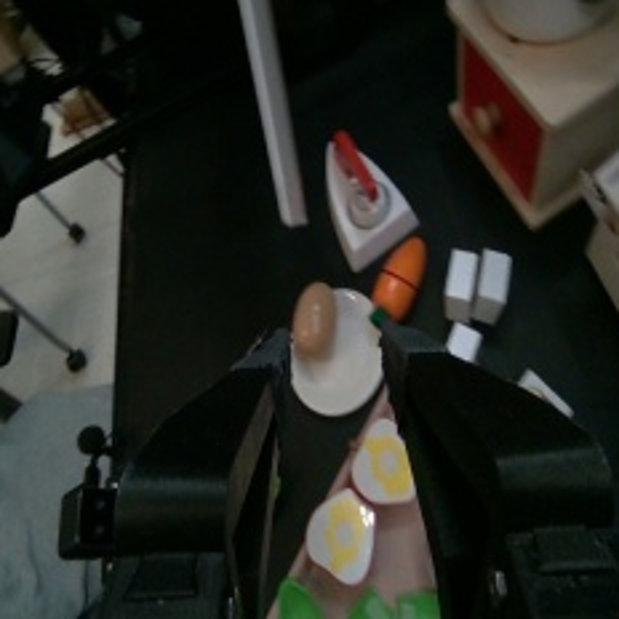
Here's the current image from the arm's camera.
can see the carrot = yep
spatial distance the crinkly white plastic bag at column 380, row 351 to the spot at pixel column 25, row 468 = not in frame
